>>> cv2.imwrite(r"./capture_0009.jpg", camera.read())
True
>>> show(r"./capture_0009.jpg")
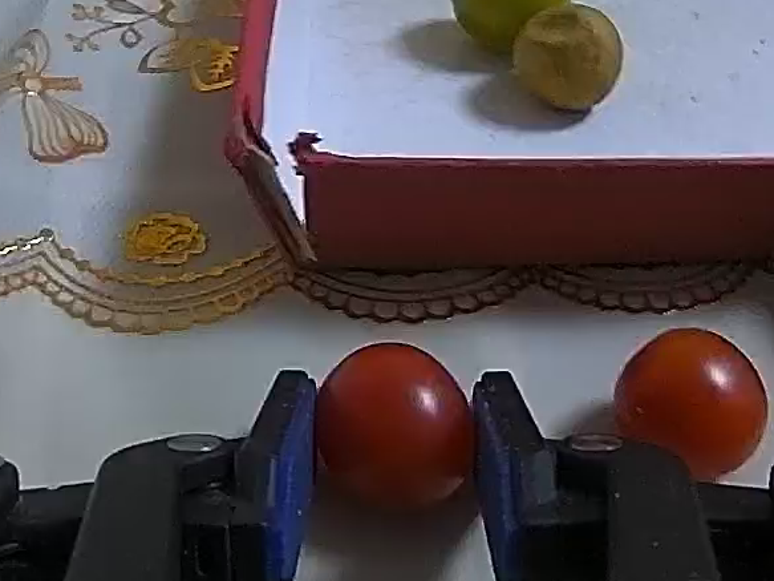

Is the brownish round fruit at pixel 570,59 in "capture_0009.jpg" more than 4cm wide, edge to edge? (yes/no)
No.
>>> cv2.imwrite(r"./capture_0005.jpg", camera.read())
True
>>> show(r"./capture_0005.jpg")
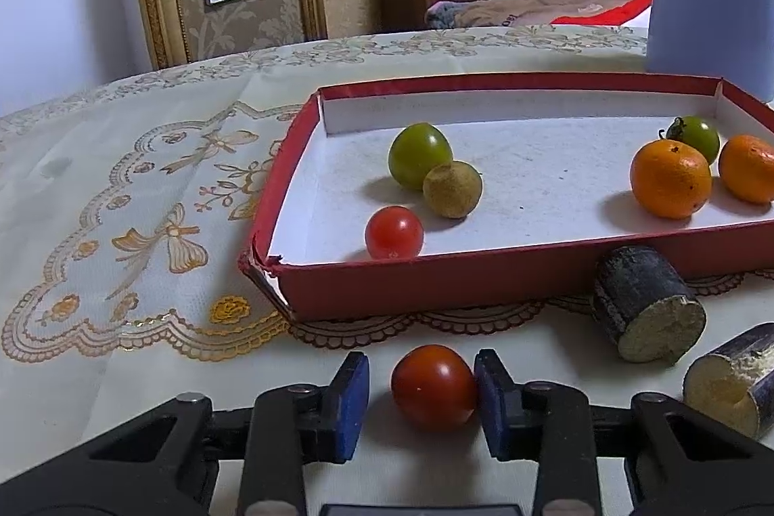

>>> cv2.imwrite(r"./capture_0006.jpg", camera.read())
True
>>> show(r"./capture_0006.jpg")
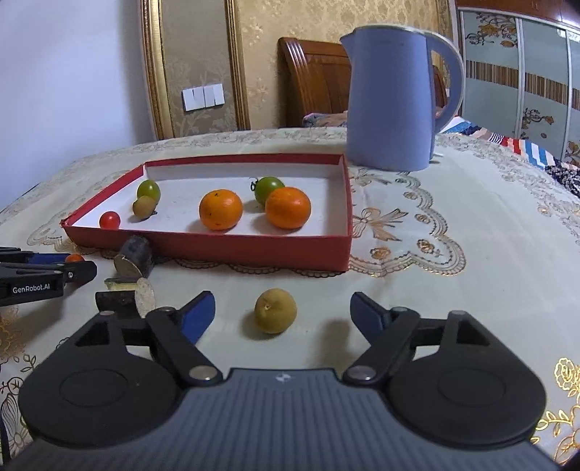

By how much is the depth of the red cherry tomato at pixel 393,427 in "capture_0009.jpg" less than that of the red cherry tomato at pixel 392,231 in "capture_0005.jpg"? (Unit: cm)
6.5
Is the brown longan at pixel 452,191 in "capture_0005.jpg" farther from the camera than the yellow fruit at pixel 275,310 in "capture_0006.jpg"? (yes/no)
Yes.
